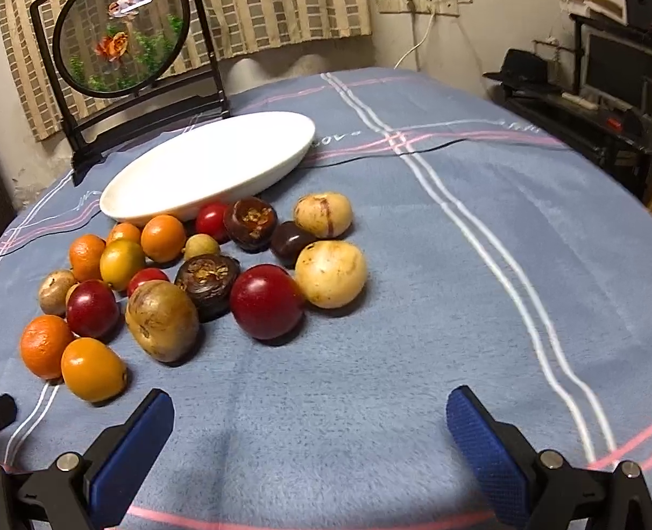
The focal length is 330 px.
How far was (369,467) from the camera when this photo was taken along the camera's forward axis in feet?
0.355

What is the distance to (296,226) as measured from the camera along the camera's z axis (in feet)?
0.699

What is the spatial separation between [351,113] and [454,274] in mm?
340

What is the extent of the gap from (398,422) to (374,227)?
0.474ft

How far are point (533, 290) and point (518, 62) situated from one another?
123.9cm

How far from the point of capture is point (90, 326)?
0.570 ft

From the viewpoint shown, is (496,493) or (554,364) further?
(554,364)

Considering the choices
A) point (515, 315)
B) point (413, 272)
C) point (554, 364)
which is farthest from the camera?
point (413, 272)

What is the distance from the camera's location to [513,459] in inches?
2.40

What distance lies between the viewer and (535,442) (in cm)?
10.0

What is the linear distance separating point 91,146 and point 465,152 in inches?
27.74

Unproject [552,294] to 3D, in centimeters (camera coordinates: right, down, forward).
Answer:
(13.4, 1.4, 16.2)

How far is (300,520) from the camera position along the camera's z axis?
0.093m

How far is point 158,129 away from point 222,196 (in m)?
0.519

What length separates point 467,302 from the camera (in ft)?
0.551

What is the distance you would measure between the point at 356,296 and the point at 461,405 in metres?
0.099

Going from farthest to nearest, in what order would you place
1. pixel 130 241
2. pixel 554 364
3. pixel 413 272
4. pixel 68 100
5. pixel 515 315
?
1. pixel 68 100
2. pixel 130 241
3. pixel 413 272
4. pixel 515 315
5. pixel 554 364

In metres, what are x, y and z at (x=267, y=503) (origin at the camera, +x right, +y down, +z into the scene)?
(-0.022, 0.089, 0.099)

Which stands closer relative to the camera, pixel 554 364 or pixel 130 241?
pixel 554 364

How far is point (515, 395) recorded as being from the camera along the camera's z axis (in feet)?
0.397

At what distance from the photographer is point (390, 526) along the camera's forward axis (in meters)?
0.087

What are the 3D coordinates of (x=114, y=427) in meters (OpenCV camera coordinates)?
(-0.060, 0.045, 0.071)

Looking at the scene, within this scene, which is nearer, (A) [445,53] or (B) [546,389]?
(B) [546,389]
